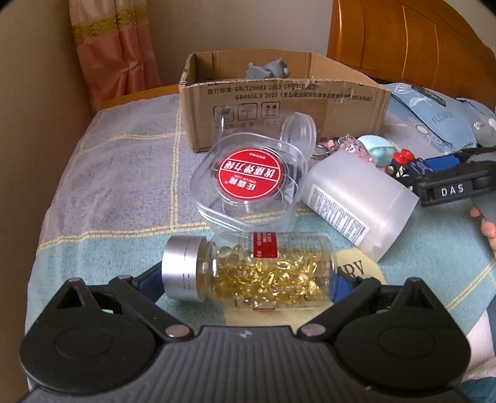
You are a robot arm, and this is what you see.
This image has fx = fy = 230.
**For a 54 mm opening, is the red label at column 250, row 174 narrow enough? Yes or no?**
yes

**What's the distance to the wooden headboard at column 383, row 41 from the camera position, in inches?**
24.8 in

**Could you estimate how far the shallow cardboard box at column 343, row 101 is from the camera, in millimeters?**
226 mm

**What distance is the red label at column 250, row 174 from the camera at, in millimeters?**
152 mm

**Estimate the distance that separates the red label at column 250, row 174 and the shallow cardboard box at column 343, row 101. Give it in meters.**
0.164 m

